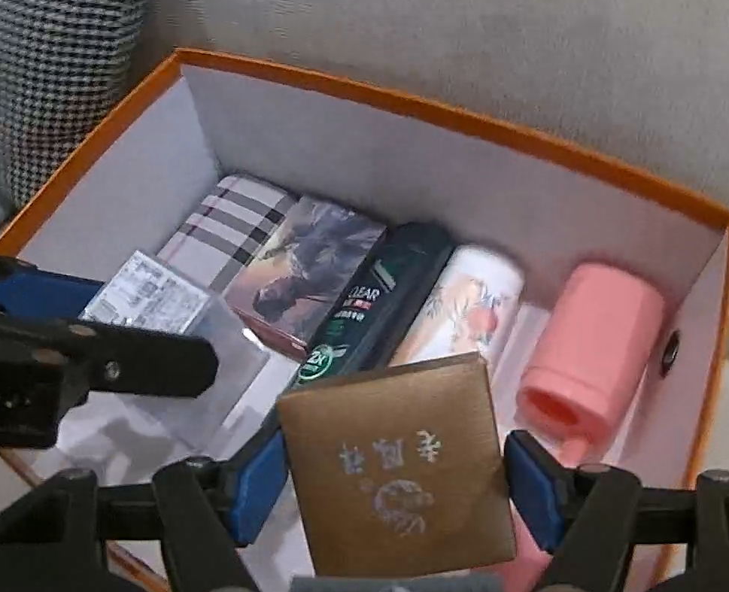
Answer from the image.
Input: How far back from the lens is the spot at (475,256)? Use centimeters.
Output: 28.9 centimeters.
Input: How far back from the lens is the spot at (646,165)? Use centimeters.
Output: 25.0 centimeters.
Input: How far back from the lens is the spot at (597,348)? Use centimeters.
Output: 23.3 centimeters.
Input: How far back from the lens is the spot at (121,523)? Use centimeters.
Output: 8.2 centimeters.
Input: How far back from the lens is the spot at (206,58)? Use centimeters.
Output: 27.3 centimeters.
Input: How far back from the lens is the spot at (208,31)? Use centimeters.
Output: 32.8 centimeters.
